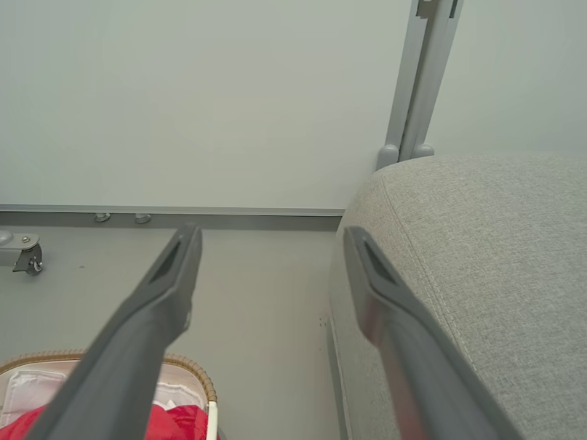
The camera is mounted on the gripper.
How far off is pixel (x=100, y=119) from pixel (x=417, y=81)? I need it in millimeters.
633 mm
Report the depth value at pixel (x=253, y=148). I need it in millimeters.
761 mm
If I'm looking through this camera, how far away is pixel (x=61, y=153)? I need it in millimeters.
754 mm
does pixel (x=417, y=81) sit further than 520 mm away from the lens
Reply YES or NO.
YES
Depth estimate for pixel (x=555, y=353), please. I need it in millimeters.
231 mm
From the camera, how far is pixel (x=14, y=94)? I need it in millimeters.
677 mm
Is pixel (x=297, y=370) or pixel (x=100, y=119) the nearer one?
pixel (x=297, y=370)
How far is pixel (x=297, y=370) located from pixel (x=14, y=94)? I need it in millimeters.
778 mm
